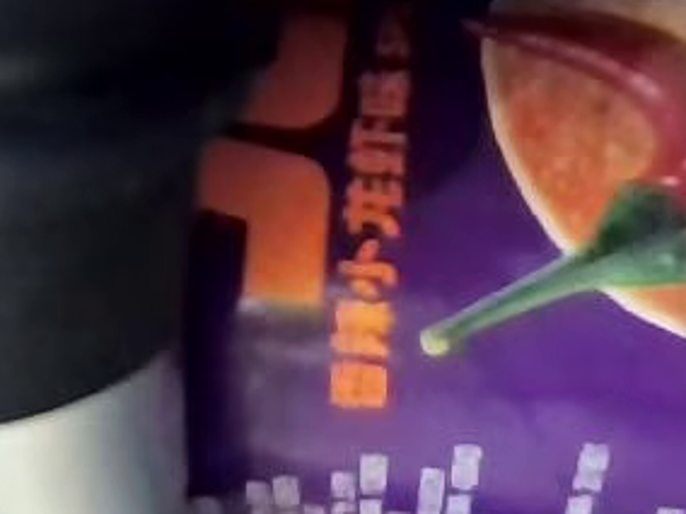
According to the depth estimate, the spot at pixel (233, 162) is 7 cm from the camera.
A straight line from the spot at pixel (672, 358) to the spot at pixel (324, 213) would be 4 cm long.
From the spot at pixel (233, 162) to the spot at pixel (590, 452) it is 5 cm.
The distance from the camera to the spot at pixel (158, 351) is 7 cm.
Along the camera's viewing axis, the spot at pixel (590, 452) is 8 cm out.
